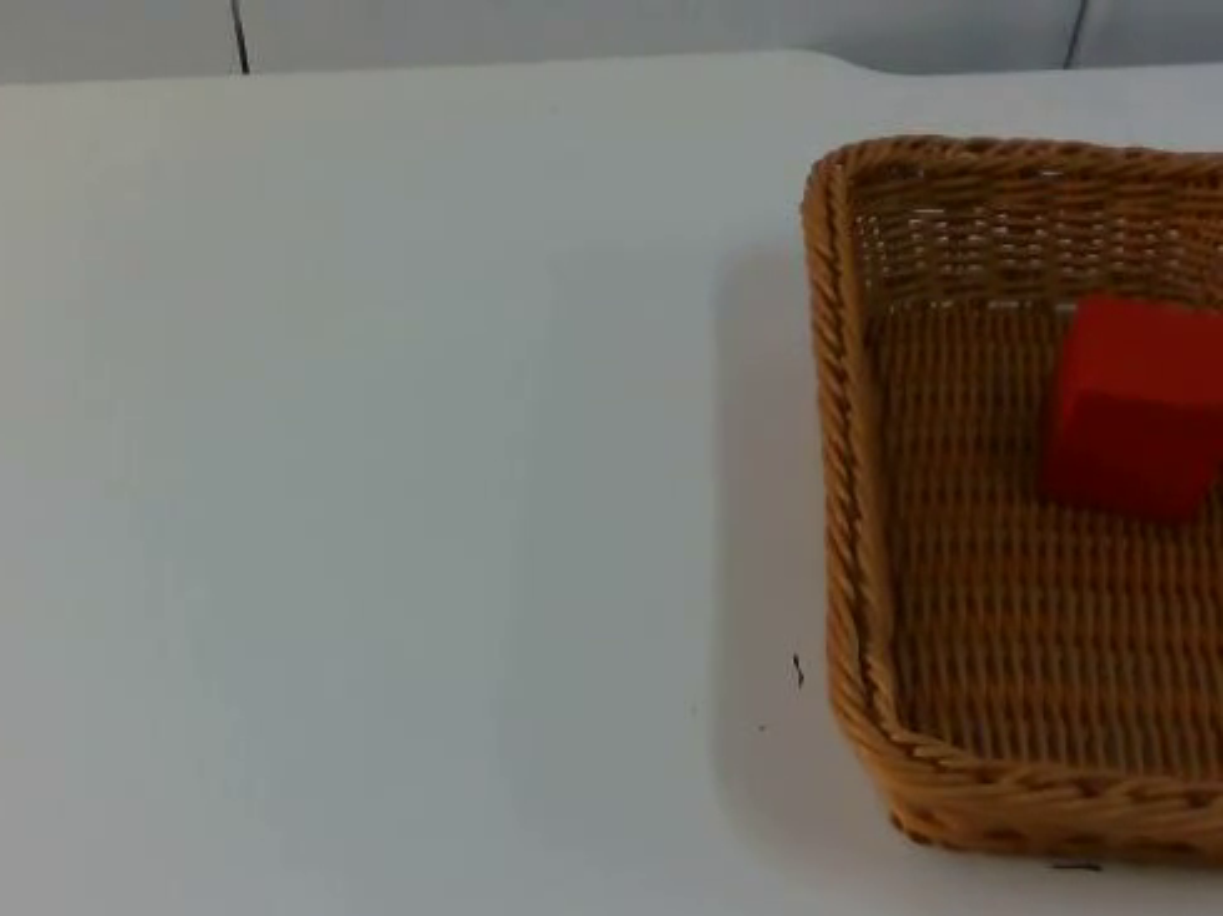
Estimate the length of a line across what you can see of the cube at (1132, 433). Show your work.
True size ≈ 6.9 cm
Edges: (1124, 516), (1147, 300)
Apparent size = √((1147 − 1124)² + (516 − 300)²) = 217 px
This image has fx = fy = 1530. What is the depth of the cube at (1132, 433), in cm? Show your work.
Depth = focal length × true size / apparent size = 1530 × 6.9 / 217 = 48.6 cm
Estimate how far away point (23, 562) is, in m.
0.535
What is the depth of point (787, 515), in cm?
53.6
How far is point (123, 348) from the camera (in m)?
0.609
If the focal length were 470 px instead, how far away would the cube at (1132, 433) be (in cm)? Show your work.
Depth = focal length × true size / apparent size = 470 × 6.9 / 217 = 14.9 cm
